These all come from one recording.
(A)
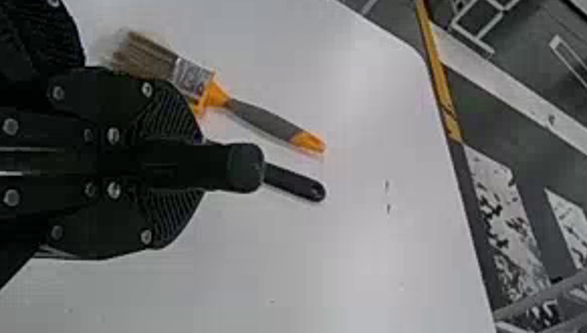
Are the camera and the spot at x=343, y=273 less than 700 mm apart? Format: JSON {"value": true}
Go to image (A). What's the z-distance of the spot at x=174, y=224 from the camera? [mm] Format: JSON {"value_mm": 200}
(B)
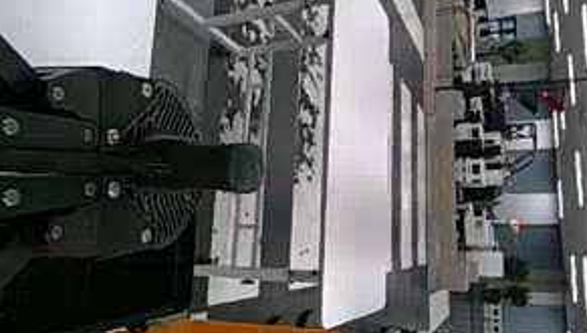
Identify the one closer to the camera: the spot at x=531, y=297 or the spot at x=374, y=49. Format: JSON {"value": "spot at x=374, y=49"}
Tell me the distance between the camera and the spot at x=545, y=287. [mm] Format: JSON {"value_mm": 11380}
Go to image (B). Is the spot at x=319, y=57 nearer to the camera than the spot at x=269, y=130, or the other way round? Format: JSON {"value": "spot at x=269, y=130"}
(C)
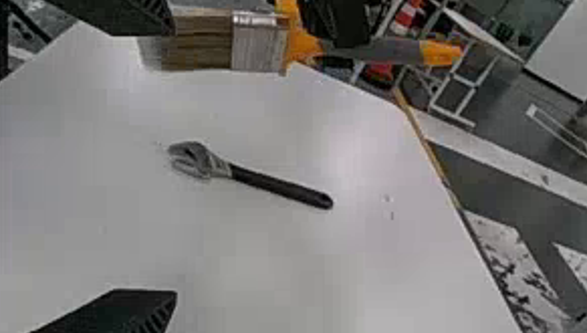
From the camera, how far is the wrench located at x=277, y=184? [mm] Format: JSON {"value_mm": 499}
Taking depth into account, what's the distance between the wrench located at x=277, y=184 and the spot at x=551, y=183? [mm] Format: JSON {"value_mm": 3841}
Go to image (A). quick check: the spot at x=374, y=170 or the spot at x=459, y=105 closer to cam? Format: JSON {"value": "spot at x=374, y=170"}
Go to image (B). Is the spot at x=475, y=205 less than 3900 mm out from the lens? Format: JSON {"value": false}
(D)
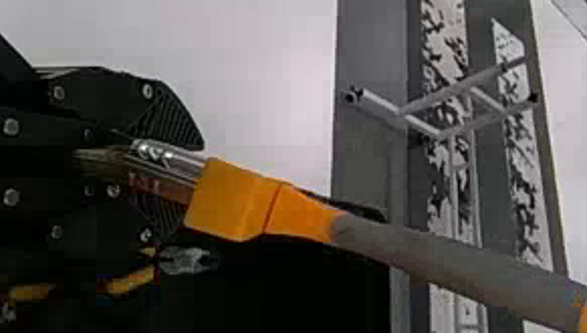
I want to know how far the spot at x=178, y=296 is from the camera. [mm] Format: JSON {"value_mm": 386}
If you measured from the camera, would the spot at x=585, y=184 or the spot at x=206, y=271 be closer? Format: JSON {"value": "spot at x=206, y=271"}
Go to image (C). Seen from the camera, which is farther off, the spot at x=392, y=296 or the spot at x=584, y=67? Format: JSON {"value": "spot at x=584, y=67"}
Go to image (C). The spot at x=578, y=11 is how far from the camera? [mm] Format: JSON {"value_mm": 5645}
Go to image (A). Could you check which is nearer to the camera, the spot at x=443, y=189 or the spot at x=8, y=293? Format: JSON {"value": "spot at x=8, y=293"}
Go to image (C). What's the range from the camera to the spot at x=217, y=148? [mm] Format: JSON {"value_mm": 524}
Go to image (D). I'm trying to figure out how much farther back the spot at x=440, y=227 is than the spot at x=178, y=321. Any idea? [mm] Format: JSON {"value_mm": 1467}
